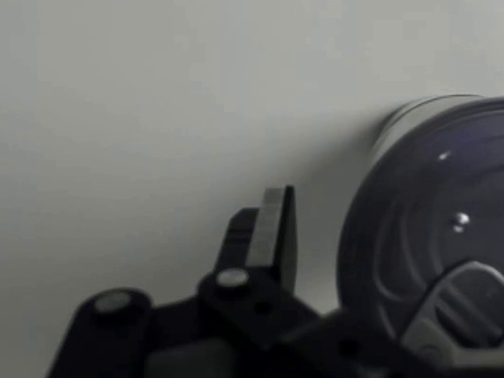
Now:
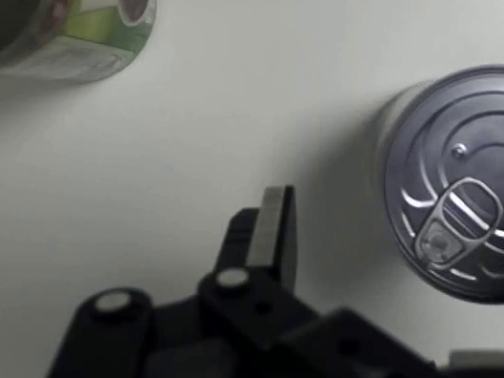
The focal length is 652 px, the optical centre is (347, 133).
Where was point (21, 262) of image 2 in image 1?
out of view
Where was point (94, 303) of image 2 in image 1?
on the gripper
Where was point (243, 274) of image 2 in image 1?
on the gripper
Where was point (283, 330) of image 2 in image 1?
on the gripper
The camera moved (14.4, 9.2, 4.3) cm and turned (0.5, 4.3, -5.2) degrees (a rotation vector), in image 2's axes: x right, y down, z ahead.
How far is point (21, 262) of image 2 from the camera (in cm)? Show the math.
Match in image 1: out of view, so can't triangulate
Depth ≈ 30.9 cm
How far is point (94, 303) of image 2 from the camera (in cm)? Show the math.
Match in image 1: it moves with the camera, so can't triangulate
Depth ≈ 10.7 cm
